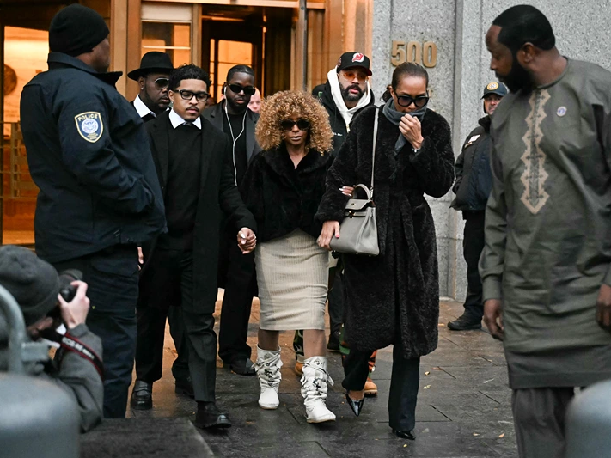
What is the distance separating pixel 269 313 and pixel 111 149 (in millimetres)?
1966

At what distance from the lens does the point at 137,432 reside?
10.2 ft

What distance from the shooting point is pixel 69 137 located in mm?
4561

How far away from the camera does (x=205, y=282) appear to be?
19.2 feet

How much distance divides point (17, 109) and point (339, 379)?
663 cm

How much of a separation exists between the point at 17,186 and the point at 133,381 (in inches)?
237

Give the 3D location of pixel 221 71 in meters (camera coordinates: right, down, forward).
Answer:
(-0.97, -1.81, 11.84)

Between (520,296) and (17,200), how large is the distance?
31.0 feet

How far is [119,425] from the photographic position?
3.23 metres

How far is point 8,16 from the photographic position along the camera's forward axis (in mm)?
11919

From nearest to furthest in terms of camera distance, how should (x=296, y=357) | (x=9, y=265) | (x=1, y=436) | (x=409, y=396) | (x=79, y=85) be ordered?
(x=1, y=436) < (x=9, y=265) < (x=79, y=85) < (x=409, y=396) < (x=296, y=357)

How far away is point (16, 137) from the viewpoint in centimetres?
1218

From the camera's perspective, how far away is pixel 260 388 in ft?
21.4

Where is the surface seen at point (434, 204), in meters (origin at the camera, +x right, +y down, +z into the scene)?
(1.35, -0.25, 10.79)

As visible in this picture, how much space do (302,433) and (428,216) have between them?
142 centimetres

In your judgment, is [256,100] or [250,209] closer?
[250,209]

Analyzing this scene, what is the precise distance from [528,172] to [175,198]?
8.44 feet

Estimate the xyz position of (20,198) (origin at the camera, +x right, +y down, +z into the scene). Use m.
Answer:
(-3.42, -0.36, 12.32)

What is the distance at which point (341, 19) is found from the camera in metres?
11.1

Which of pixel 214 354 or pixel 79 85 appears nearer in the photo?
pixel 79 85

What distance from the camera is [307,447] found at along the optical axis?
5.51 meters

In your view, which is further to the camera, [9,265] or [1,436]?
[9,265]

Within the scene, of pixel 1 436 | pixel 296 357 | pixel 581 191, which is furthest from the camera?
pixel 296 357
